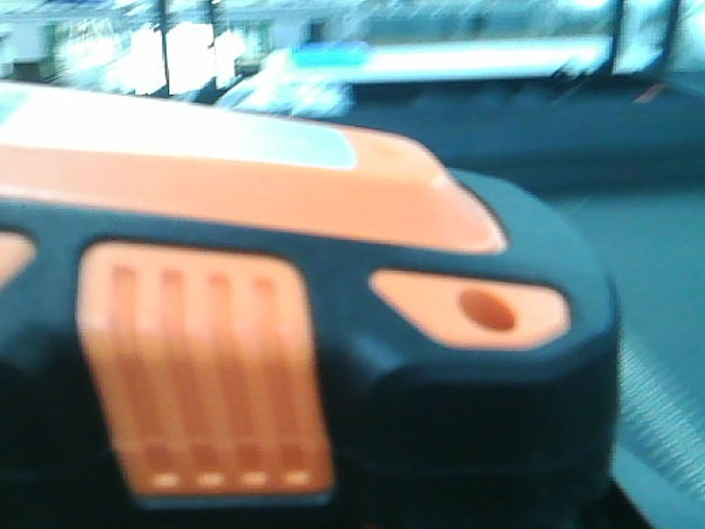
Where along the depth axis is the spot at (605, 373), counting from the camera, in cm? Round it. From the lens, the spot at (605, 373) is about 7 centimetres away.
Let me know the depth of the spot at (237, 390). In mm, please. The z-distance from the camera to the spot at (237, 390) is 61 millimetres.
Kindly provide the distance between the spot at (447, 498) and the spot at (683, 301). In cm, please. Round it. The estimated distance from the spot at (683, 301) to the spot at (447, 498) is 54 centimetres.
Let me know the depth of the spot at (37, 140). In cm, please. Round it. In this image, the depth of the spot at (37, 140) is roughly 7 centimetres.
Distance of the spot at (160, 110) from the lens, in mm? The spot at (160, 110) appears at a camera distance of 93 millimetres.
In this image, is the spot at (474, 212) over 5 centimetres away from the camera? yes
